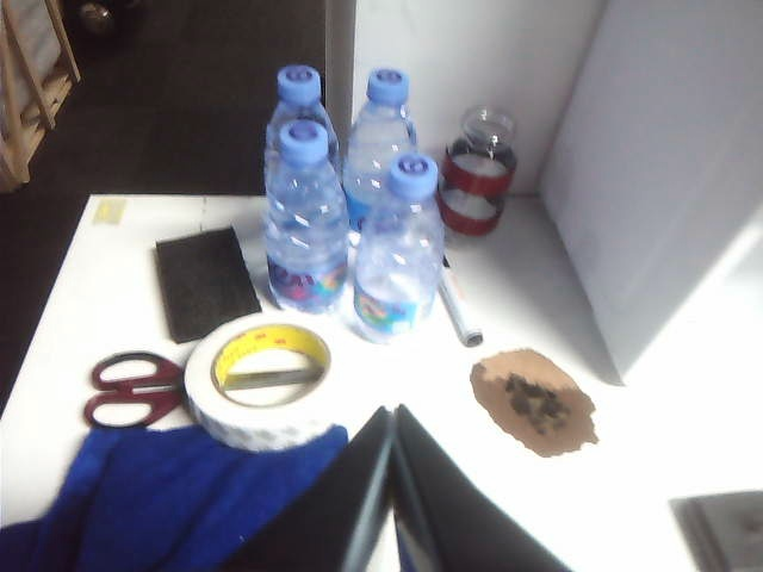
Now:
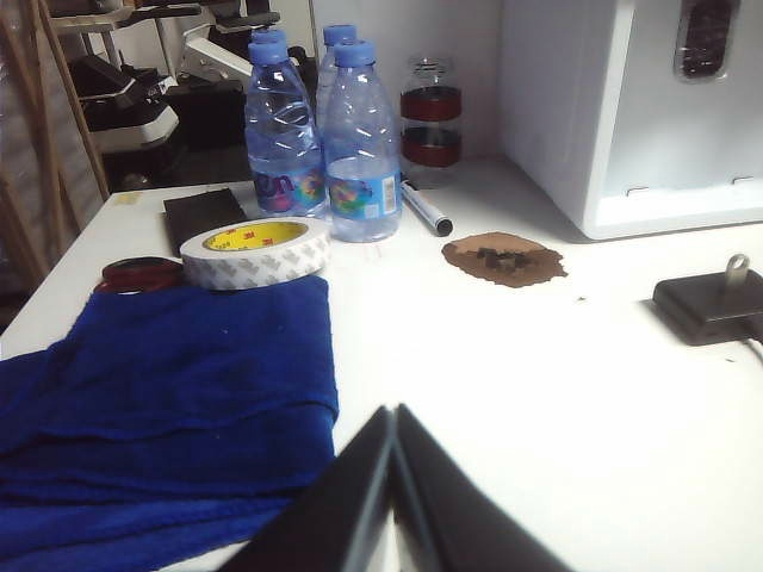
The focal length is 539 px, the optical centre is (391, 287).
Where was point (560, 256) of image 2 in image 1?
[593, 406]
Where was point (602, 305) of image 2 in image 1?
[631, 503]
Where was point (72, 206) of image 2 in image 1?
[21, 50]
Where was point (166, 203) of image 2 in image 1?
[157, 244]
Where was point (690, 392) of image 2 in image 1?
out of view
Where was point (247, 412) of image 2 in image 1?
out of view
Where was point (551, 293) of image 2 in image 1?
[579, 471]
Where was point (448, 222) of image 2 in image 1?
[480, 337]
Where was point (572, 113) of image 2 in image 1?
[645, 265]
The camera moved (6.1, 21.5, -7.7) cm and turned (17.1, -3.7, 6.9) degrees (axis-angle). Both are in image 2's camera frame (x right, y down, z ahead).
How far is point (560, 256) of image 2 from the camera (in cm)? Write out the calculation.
Match in image 1: (593, 406)
Lens distortion: small
Without the rotation = (593, 406) rotated by (-17.1, 3.7, -6.9) degrees = (686, 566)
Disparity in y = 566 - 256 = 310 px
Pixels from centre = 566 - 287 = 279 px
Depth = (focal length × move down - pixels from centre × move ahead) / disparity = (539 × 21.5 - 279 × (-7.7)) / 310 = (11588.5 - (-2148.3)) / 310 = 13736.8 / 310 = 44.3 cm
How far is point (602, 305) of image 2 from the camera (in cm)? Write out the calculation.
Match in image 1: (631, 503)
Lens distortion: small
Without the rotation = (631, 503) rotated by (-17.1, 3.7, -6.9) degrees = (766, 692)
Disparity in y = 692 - 305 = 387 px
Pixels from centre = 692 - 287 = 405 px
Depth = (focal length × move down - pixels from centre × move ahead) / disparity = (539 × 21.5 - 405 × (-7.7)) / 387 = (11588.5 - (-3118.5)) / 387 = 14707 / 387 = 38.0 cm
